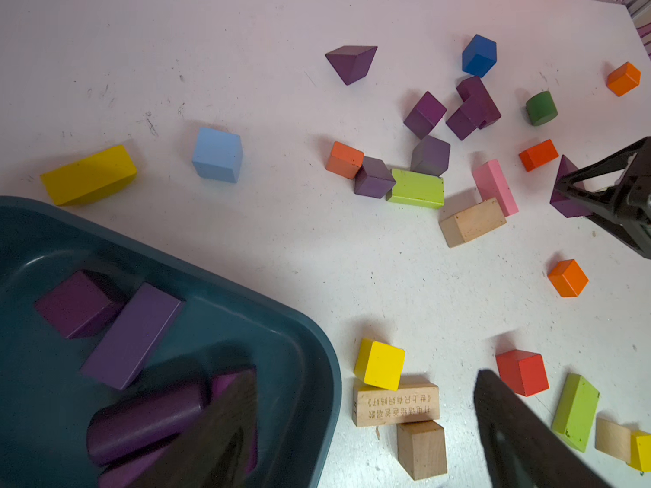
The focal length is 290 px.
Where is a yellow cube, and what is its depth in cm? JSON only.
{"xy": [379, 364], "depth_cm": 22.8}
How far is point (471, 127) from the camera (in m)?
0.330
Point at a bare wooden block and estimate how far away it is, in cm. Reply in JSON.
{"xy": [395, 403], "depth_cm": 24.0}
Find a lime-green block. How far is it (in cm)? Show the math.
Pixel: (416, 188)
Opposite edges: (414, 205), (420, 173)
Apparent size = √((420 − 414)² + (205 − 173)²) = 33 px
Actual size ≈ 3.2 cm
Depth = focal length × actual size ÷ apparent size = 290 × 3.2 ÷ 33 = 28.1 cm
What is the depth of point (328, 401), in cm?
18.6
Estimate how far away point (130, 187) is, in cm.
23.2
